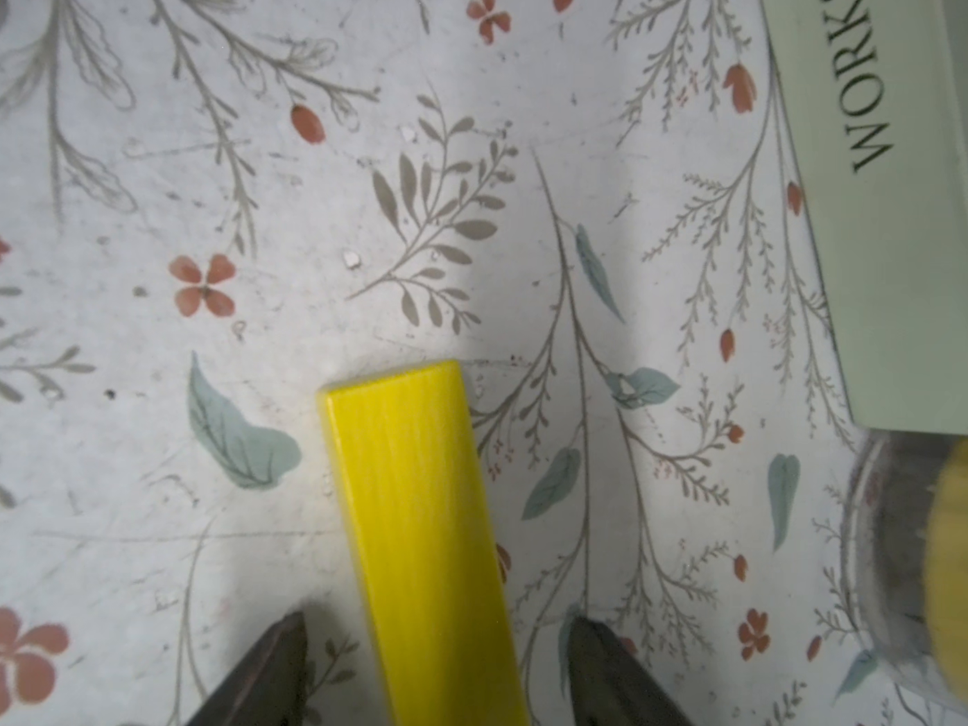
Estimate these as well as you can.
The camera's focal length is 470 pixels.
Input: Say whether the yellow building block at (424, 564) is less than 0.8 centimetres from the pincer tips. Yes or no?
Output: no
